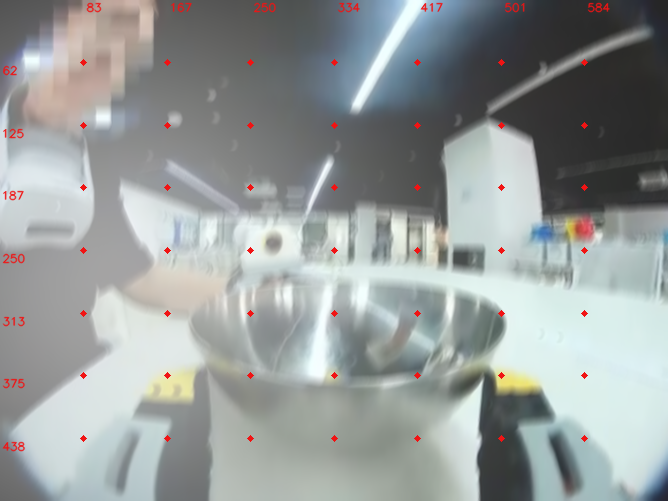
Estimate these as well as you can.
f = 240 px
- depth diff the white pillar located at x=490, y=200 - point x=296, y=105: -0.4m
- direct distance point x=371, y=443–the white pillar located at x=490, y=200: 3.1m
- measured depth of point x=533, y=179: 2.4m
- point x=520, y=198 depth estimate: 2.4m
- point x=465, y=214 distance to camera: 2.9m
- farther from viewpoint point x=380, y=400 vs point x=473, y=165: point x=473, y=165
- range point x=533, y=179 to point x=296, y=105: 3.5m
